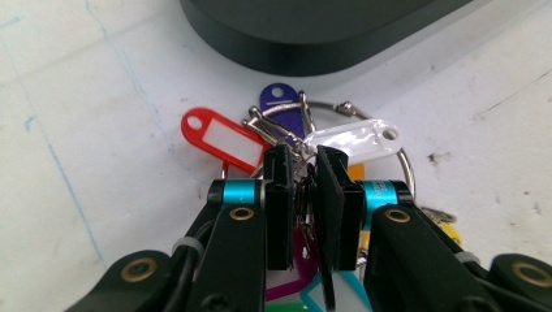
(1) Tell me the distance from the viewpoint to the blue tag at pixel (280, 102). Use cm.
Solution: 16.0 centimeters
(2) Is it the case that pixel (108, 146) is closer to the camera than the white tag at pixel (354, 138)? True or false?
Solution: false
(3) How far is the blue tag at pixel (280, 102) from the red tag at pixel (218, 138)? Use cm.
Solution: 4.2 centimeters
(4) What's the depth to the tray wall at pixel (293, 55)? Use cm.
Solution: 14.5 centimeters
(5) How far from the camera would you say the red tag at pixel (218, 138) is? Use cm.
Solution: 14.4 centimeters
